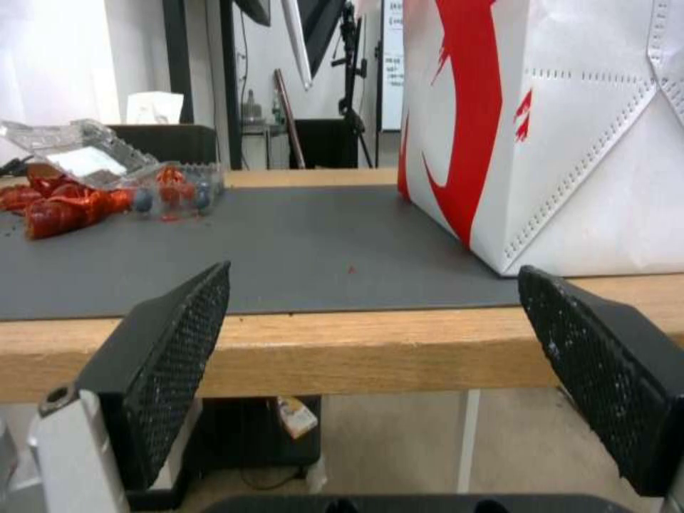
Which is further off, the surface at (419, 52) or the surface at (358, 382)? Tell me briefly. I think the surface at (419, 52).
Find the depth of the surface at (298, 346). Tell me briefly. About 18 centimetres from the camera.
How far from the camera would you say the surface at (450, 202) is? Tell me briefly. It's 30 centimetres away.
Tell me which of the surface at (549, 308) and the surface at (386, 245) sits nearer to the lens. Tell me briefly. I'd say the surface at (549, 308).
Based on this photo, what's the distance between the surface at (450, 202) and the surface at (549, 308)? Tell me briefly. The distance is about 20 centimetres.
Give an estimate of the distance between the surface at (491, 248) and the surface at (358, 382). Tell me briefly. They're about 13 centimetres apart.
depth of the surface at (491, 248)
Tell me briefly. I'd say 24 centimetres.
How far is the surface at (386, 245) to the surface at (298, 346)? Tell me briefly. roughly 15 centimetres
